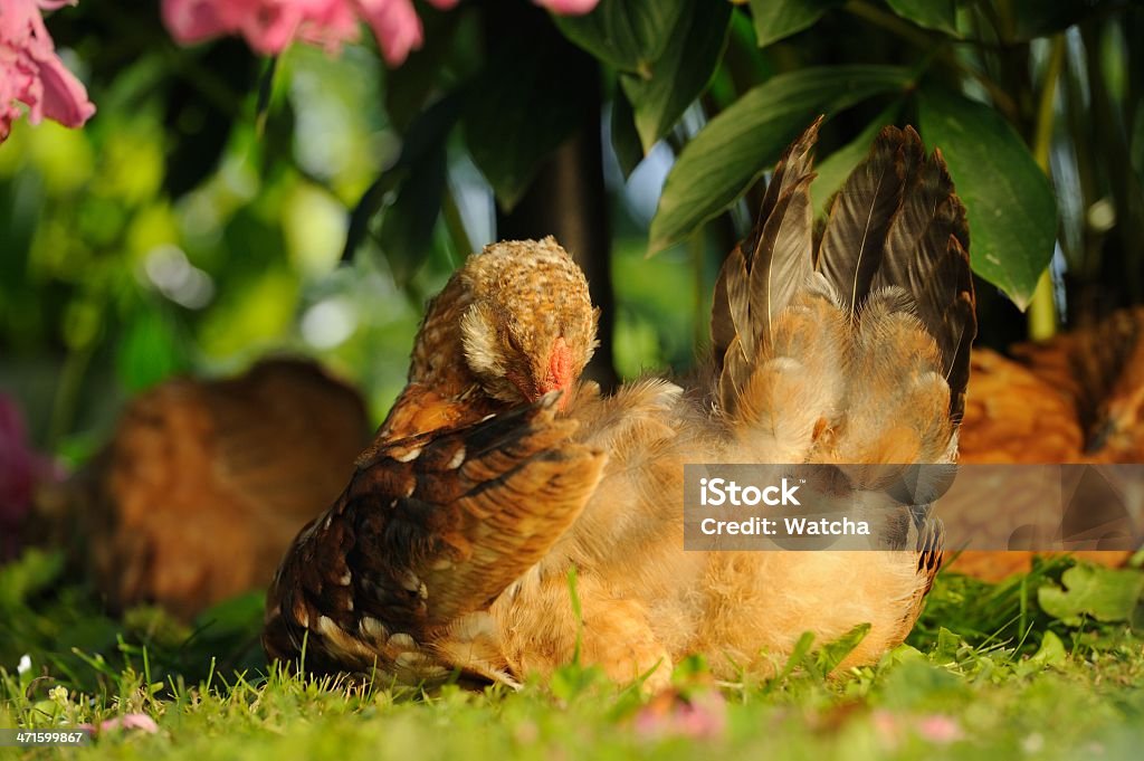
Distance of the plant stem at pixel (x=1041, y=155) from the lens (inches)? 33.8 in
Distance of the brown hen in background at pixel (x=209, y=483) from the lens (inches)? 41.0 in
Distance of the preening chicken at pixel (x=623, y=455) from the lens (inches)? 25.4 in
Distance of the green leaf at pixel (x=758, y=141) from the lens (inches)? 29.8 in
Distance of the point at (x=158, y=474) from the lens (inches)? 40.2 in
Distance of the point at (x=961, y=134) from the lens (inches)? 29.8 in
